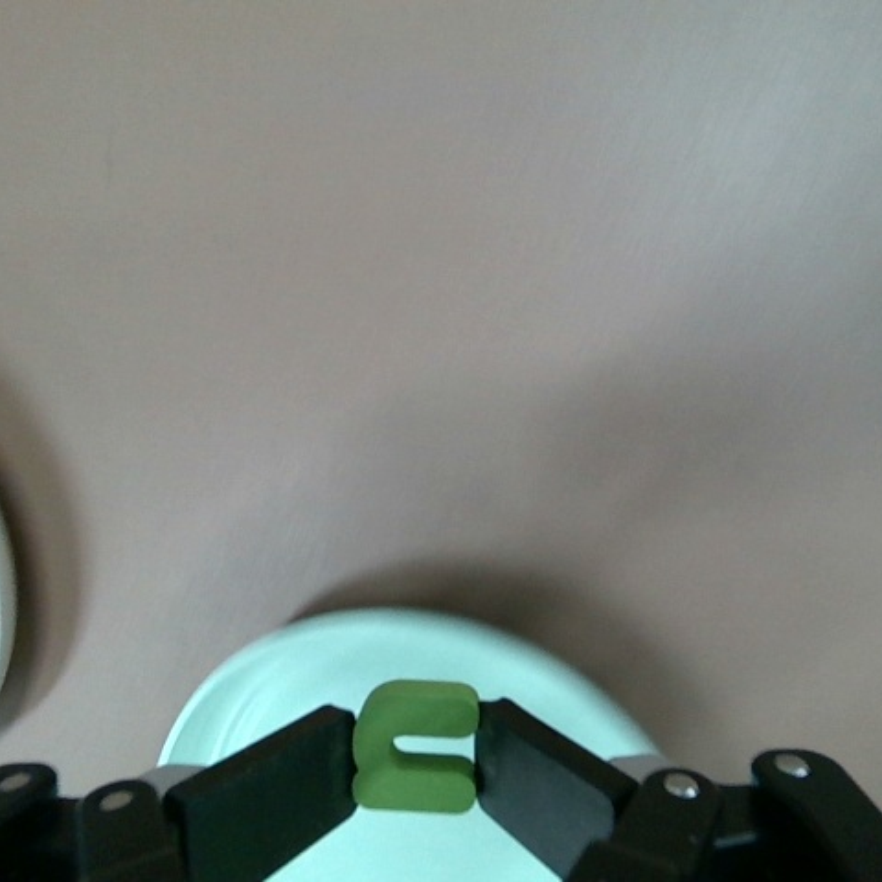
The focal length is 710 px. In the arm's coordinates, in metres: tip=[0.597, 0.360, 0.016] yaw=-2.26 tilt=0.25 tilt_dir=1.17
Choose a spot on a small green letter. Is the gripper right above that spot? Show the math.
Small green letter: pixel (395, 780)
Going straight down, the gripper lands at: (420, 702)
Error right in the image ≈ 0.002 m
Error up in the image ≈ -0.002 m
Image right, in the arm's axes = (cos(yaw), sin(yaw)) = (cos(-2.26), sin(-2.26)) = (-0.636, -0.772)
Image up, in the arm's axes = (-sin(yaw), cos(yaw)) = (0.772, -0.636)
Move = error right × image right + error up × image up = 0.002 × (-0.636, -0.772) + (-0.002) × (0.772, -0.636) = (-0.003, 0.000) m
Goal = tip + move = (0.597, 0.360) + (-0.003, 0.000) = (0.594, 0.360) m
Length of the move = √((-0.003)² + 0.000²) = 0.003 m
Lined up (within 0.02 m)? 0.003 < 0.02, so yes
